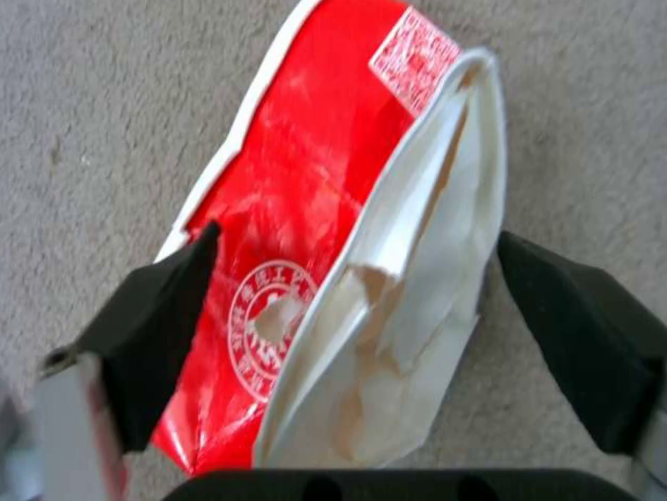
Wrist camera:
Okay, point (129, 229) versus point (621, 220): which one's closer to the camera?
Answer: point (621, 220)
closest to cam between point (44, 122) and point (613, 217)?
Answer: point (613, 217)
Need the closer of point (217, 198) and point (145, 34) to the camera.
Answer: point (217, 198)
